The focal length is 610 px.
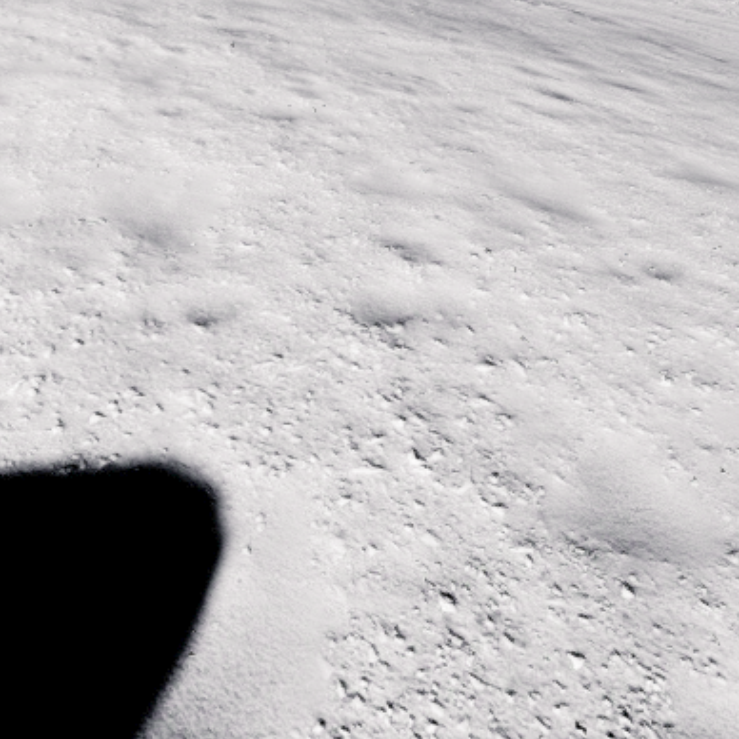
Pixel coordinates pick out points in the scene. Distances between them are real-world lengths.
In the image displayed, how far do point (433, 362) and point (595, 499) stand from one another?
4.52ft

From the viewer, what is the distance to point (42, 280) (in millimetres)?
4588

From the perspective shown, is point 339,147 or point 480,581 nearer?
point 480,581

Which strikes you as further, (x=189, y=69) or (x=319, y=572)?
(x=189, y=69)

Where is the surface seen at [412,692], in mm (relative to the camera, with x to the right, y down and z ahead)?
(175, 1454, 2851)

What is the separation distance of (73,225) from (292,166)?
2505mm

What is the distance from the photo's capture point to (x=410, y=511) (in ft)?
11.7

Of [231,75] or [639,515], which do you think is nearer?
[639,515]

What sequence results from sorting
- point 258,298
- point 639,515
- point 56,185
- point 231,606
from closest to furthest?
point 231,606, point 639,515, point 258,298, point 56,185

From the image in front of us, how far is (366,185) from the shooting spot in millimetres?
6534

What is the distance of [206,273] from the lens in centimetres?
497

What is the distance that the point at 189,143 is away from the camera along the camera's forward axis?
22.2 feet

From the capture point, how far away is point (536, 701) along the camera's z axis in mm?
2927

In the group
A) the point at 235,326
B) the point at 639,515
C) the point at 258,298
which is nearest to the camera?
the point at 639,515

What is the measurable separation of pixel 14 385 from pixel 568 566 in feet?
11.6

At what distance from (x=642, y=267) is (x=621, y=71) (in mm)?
7712

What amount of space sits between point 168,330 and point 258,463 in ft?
4.61

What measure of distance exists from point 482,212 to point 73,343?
167 inches

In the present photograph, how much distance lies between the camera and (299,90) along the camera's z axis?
28.0 feet

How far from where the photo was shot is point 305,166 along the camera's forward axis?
263 inches

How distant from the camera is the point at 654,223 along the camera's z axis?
6.79 m

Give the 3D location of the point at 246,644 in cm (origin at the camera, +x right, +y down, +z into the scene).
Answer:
(-59, 130, 286)

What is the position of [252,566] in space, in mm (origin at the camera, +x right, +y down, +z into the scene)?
(-621, 1022, 3145)
